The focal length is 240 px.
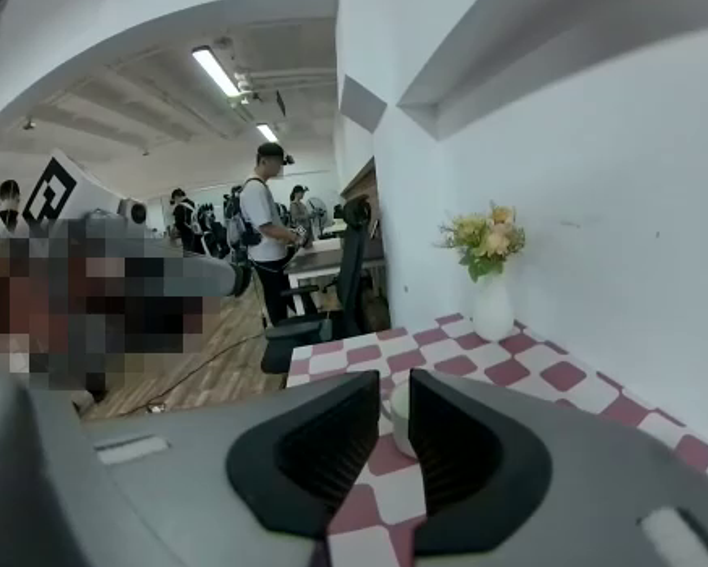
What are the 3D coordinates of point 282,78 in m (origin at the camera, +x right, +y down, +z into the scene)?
(-1.025, -2.550, 2.508)

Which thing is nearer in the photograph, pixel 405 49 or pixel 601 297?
pixel 601 297

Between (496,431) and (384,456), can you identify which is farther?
(384,456)

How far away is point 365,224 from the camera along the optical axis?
1.161 meters

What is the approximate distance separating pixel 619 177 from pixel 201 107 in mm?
5711

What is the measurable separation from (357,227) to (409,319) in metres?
0.502

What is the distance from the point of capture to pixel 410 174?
870mm

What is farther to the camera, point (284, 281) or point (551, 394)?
point (284, 281)

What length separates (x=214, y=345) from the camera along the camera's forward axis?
7.881 ft

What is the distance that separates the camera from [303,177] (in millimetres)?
5000

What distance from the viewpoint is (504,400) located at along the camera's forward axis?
0.075 metres

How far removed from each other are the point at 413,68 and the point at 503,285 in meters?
0.683

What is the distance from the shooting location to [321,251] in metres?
2.208

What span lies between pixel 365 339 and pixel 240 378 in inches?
63.20

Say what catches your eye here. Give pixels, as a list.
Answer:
- pale cup (396, 418)

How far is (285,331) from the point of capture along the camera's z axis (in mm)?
1164

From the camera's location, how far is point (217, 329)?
9.130 feet

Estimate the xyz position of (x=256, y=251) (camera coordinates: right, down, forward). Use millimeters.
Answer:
(-787, -242, 1950)
